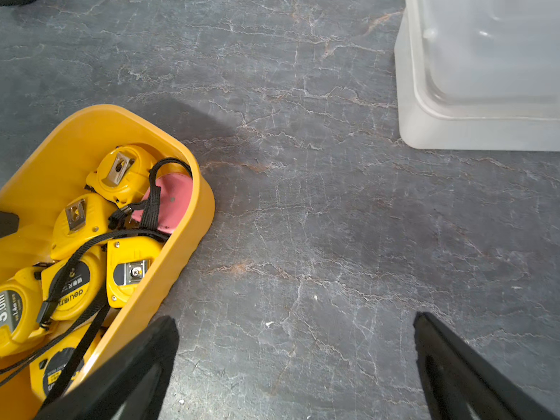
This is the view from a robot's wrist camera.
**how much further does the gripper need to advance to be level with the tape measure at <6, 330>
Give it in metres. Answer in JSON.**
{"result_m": 0.071}

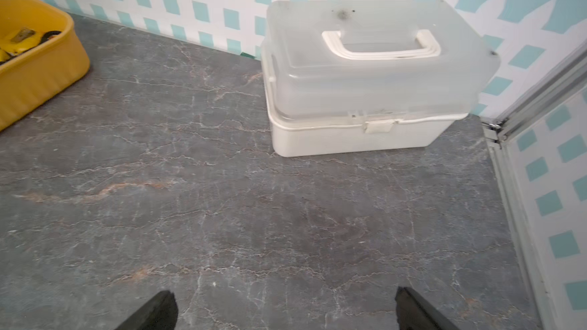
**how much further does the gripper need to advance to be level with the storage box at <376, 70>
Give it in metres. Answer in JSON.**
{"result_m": 0.193}

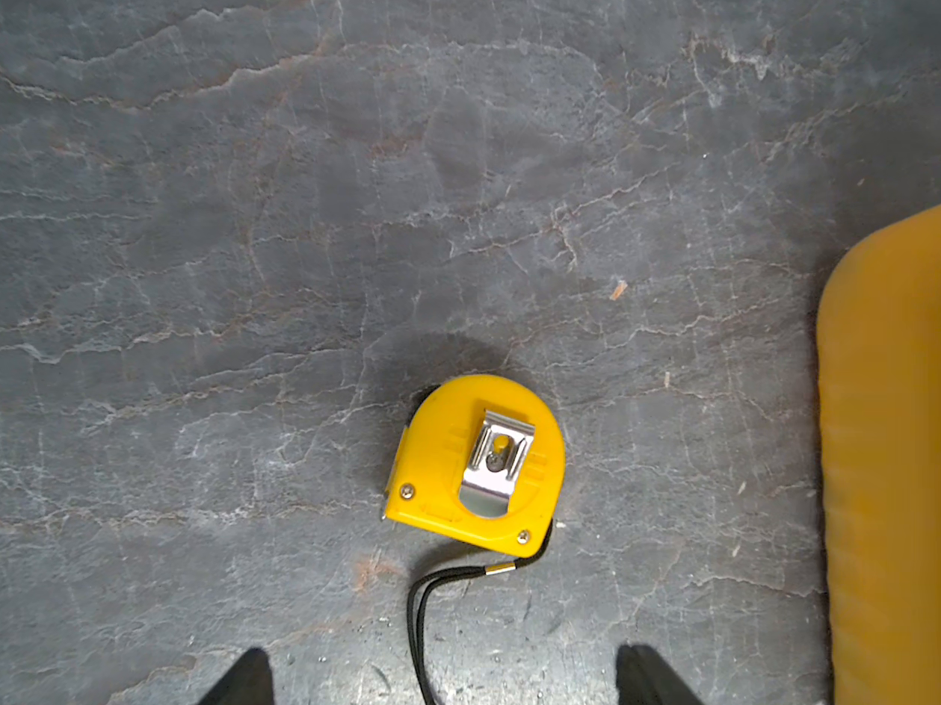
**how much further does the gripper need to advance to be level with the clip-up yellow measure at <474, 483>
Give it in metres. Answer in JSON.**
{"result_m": 0.075}

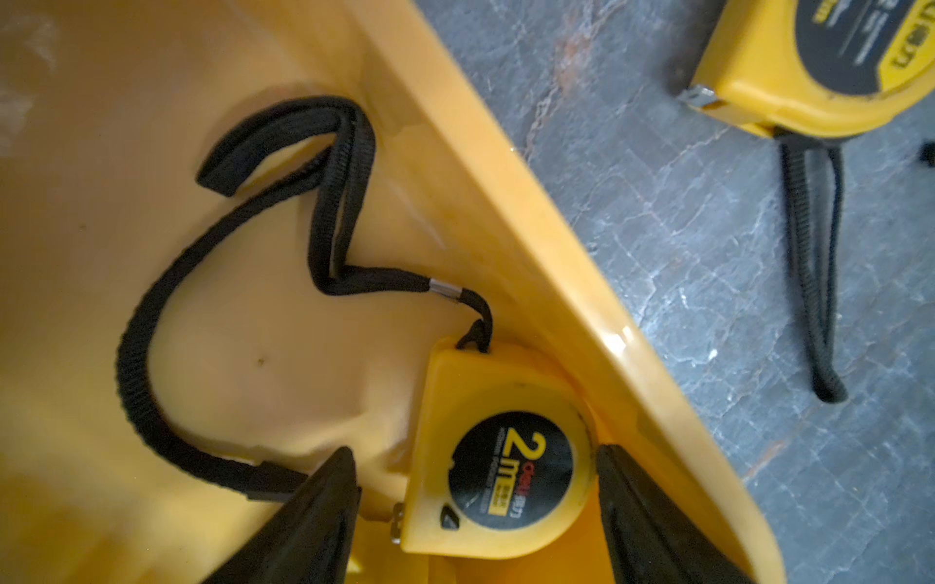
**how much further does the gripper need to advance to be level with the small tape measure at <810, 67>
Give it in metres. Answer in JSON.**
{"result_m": 0.040}

